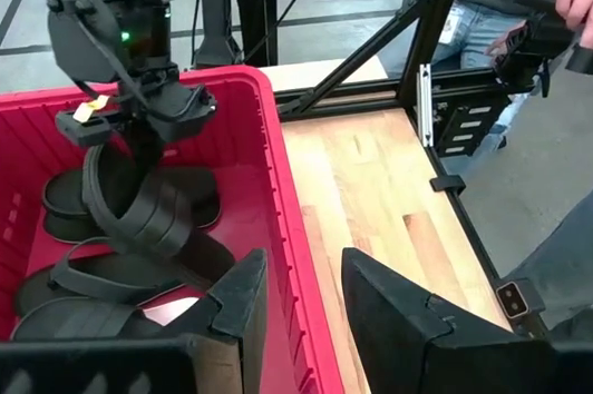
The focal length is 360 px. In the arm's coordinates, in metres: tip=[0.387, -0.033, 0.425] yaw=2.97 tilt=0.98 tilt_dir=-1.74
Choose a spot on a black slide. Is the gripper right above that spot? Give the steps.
Black slide: pixel (76, 317)
Going straight down, the gripper lands: below the picture
Gap right in the picture ≈ -0.241 m
Gap up in the picture ≈ 0.083 m
Picture right, in the arm's axes = (cos(yaw), sin(yaw)) = (cos(2.97), sin(2.97)) = (-0.985, 0.171)
Picture up, in the arm's axes = (-sin(yaw), cos(yaw)) = (-0.171, -0.985)
Move = gap right * picture right + gap up * picture up = -0.241 * (-0.985, 0.171) + 0.083 * (-0.171, -0.985) = (0.223, -0.123) m
New position = tip + move = (0.387, -0.033) + (0.223, -0.123) = (0.610, -0.156) m
Length of the move = sqrt(0.223^2 + (-0.123)^2) = 0.255 m
Lined up (within 0.02 m)? 0.255 >= 0.02, so no
